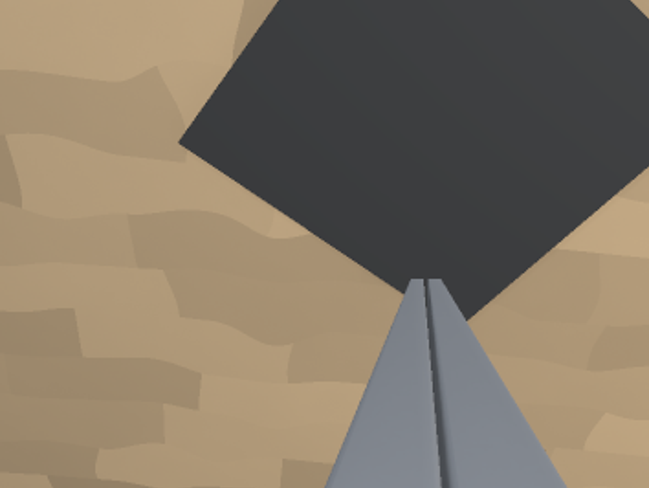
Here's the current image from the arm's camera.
the surface at <13, 463> range from camera: 0.305 metres
estimated 3D distance, the surface at <13, 463> to the surface at <642, 193>: 0.267 metres
the tile at pixel <448, 79> compared to the surface at <22, 254>, nearer: The tile at pixel <448, 79>
the surface at <391, 243> distance from viewpoint: 0.221 metres
